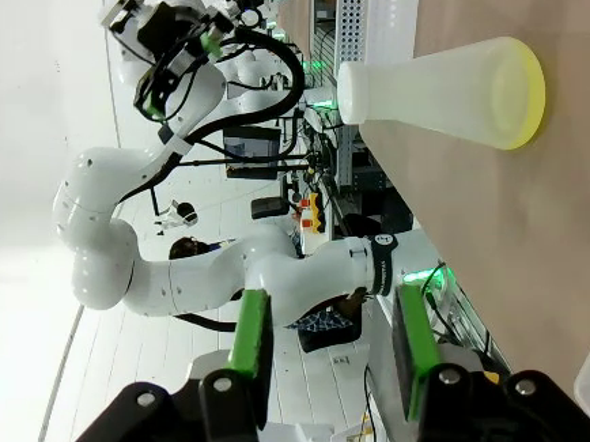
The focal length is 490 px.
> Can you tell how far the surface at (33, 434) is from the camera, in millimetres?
2468 millimetres.
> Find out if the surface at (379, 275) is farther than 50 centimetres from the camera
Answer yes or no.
Yes.
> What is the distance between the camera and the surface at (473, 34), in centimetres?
49 centimetres.
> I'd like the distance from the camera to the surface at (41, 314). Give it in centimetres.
335 centimetres.
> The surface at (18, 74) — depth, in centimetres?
375 centimetres.
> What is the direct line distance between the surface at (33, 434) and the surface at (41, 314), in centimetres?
110 centimetres.
